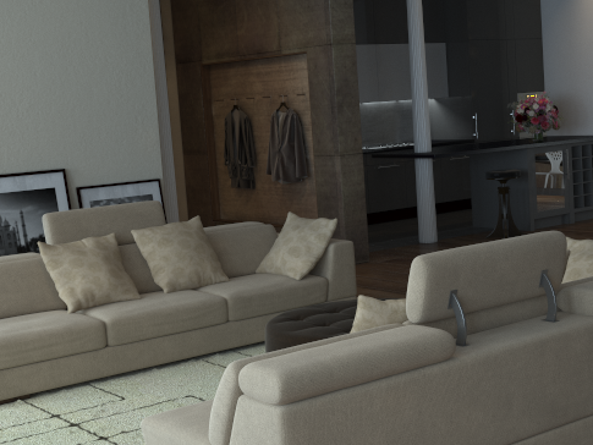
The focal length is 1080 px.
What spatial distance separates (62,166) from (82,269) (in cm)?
199

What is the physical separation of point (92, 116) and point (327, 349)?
5.29 metres

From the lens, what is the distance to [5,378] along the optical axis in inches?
236

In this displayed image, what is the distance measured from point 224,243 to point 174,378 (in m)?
1.37

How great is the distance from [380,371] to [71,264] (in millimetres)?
3431

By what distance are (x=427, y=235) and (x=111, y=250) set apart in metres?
4.91

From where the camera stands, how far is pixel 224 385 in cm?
368

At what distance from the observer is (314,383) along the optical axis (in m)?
3.47

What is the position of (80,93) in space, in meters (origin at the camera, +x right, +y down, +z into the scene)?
(-1.64, -0.99, 8.48)

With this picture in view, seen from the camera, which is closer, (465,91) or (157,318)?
(157,318)

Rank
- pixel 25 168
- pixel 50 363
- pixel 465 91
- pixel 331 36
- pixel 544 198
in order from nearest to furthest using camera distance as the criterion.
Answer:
pixel 50 363, pixel 25 168, pixel 331 36, pixel 544 198, pixel 465 91

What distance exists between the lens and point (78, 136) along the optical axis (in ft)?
27.9

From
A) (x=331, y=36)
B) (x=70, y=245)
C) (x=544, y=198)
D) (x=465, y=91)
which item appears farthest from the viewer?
(x=465, y=91)

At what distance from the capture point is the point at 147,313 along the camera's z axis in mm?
6444

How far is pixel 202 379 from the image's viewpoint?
6.19 metres

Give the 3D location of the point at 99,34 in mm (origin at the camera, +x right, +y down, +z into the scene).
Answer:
(-1508, -1450, 8545)

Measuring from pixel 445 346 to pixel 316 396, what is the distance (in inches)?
21.6

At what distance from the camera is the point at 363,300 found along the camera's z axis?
408 centimetres

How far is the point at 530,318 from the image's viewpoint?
4429mm

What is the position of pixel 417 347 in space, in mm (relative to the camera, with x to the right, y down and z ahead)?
(418, 432, 3723)

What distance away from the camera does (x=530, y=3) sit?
47.2ft

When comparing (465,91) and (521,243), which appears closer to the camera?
(521,243)

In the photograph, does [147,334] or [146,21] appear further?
[146,21]
